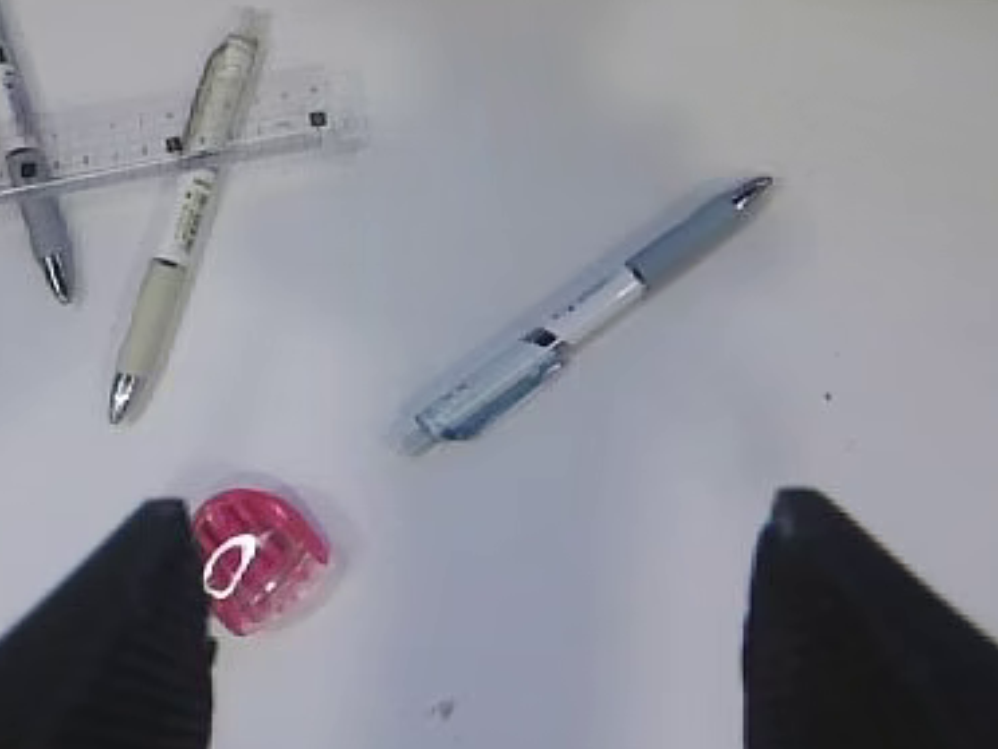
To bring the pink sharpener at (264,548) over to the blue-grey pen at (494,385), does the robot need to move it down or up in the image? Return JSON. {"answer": "up"}
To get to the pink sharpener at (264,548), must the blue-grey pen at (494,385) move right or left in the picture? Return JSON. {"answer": "left"}
